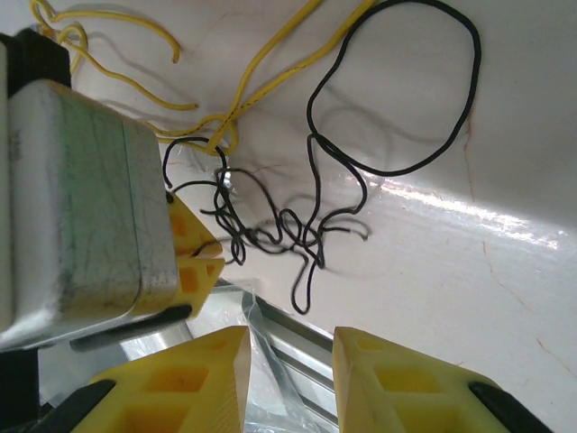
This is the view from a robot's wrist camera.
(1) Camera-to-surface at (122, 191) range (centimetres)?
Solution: 6.5 cm
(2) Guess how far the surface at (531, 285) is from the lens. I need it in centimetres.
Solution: 12.3 cm
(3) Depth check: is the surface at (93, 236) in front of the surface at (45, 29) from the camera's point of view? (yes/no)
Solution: yes
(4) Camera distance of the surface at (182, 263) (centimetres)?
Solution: 14.5 cm
